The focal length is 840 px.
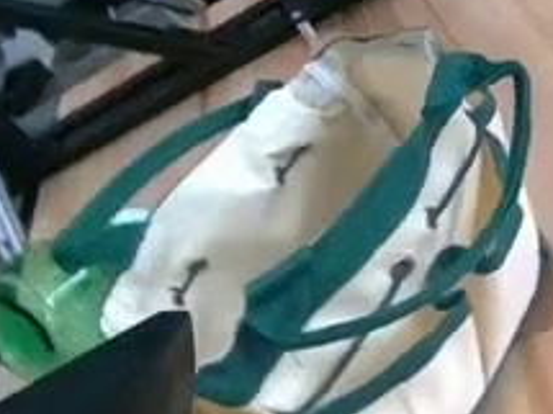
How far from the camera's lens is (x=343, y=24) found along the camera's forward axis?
742 millimetres

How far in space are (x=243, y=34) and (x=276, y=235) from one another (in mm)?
440

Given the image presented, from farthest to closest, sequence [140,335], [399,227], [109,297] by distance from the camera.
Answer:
[109,297]
[399,227]
[140,335]

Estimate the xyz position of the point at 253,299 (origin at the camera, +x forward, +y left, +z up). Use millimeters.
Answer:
(288, 7, -32)

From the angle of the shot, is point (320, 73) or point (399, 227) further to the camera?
point (320, 73)

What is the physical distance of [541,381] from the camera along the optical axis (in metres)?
0.377

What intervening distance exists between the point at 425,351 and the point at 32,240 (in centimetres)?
54.3

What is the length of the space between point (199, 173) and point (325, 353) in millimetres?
124

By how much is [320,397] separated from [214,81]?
0.535m

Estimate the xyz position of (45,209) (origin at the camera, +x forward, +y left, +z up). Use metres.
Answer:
(0.806, 0.212, -0.002)

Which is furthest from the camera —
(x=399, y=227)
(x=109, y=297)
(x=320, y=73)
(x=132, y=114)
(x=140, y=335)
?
(x=132, y=114)

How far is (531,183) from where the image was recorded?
472mm

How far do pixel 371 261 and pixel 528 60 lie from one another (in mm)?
316

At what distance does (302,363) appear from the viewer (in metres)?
0.294

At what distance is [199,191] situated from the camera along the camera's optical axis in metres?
0.377

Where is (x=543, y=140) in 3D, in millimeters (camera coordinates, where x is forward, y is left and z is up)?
(492, -164, 41)

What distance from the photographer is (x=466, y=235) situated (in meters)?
0.313

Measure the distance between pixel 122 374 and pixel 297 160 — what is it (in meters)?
0.318

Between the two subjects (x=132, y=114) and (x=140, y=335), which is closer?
(x=140, y=335)

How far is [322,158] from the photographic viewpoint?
0.405 meters

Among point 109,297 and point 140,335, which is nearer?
point 140,335

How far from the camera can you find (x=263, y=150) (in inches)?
15.66

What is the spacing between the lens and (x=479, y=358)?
345 mm
